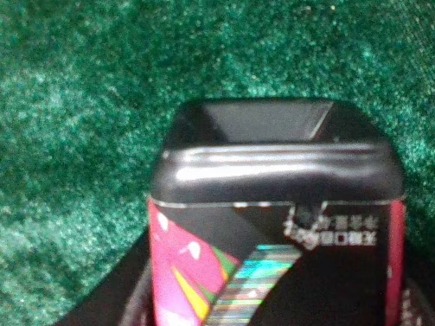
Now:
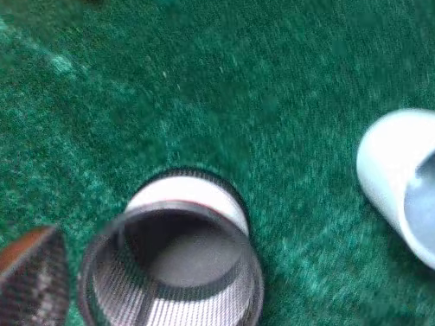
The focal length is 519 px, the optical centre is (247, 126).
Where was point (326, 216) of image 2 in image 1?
out of view
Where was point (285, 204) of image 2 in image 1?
out of view
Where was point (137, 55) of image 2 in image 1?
out of view
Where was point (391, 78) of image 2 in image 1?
out of view
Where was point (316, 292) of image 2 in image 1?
out of view
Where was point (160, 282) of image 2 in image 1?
out of view
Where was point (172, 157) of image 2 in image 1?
out of view
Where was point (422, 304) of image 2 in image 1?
out of view
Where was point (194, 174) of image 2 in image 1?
out of view
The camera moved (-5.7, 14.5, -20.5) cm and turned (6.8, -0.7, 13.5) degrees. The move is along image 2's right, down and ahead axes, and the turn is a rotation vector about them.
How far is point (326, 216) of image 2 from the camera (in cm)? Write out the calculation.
Match in image 1: out of view, so can't triangulate
Estimated depth ≈ 34.8 cm
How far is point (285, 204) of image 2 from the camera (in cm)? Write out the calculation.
Match in image 1: out of view, so can't triangulate
Estimated depth ≈ 34.6 cm
